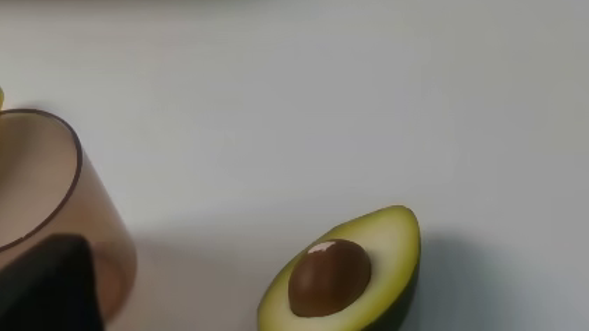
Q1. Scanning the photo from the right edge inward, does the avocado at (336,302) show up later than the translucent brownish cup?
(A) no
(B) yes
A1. A

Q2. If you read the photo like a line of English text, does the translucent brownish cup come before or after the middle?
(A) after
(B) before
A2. B

